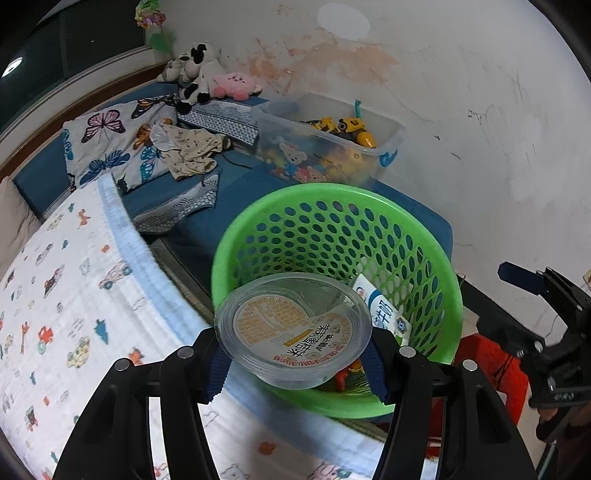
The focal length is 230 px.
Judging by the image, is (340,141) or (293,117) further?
(293,117)

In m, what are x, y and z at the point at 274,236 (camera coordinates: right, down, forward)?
(-0.027, -0.004, 0.303)

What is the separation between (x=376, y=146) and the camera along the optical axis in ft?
2.24

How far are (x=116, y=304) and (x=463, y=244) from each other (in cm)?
104.9

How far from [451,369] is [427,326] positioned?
19.7 centimetres

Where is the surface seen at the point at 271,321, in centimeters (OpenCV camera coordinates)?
(-1.0, 3.6, 9.6)

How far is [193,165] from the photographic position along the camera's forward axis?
0.80 m

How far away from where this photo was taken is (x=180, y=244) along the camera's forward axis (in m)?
0.59

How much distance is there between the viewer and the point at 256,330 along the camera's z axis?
0.298 feet

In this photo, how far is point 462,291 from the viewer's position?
0.87m

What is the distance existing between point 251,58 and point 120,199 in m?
0.93

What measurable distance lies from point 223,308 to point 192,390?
41 millimetres

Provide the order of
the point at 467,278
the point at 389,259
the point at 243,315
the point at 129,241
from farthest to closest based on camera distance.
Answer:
the point at 467,278
the point at 389,259
the point at 129,241
the point at 243,315

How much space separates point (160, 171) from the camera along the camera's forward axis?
0.78m

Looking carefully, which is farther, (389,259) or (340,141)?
(340,141)

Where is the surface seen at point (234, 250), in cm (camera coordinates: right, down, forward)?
(-6.0, 1.0, 22.1)

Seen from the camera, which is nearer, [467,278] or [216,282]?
[216,282]

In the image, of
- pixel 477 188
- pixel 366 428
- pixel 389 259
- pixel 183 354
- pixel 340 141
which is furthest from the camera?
pixel 477 188

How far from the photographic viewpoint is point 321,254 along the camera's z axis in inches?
14.80

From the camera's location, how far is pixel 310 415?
0.441 ft

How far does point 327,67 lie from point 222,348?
0.91 metres

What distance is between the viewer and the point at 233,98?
0.87 metres

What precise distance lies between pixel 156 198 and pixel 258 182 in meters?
0.39
